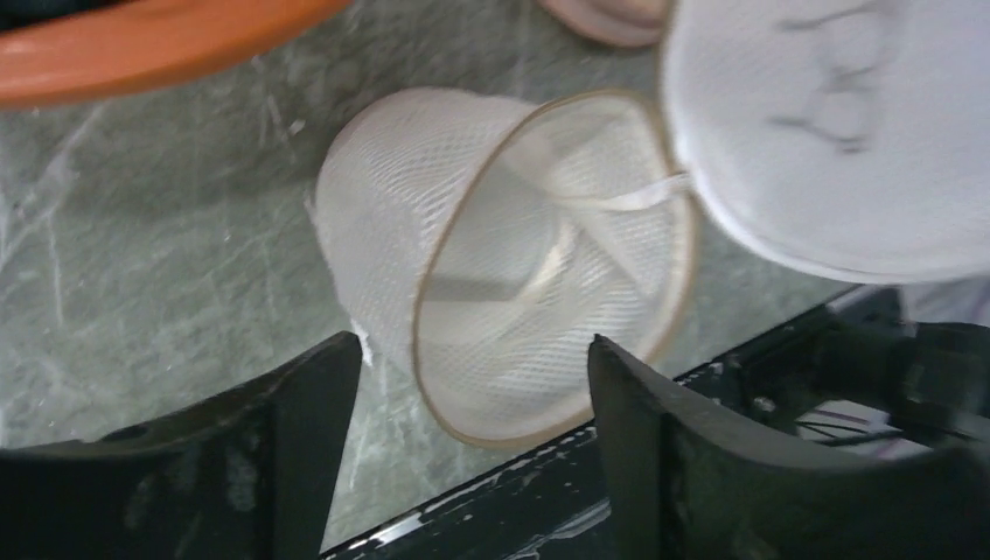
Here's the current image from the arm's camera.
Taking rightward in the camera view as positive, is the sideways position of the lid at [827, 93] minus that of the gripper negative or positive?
positive
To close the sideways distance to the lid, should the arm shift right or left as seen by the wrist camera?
right
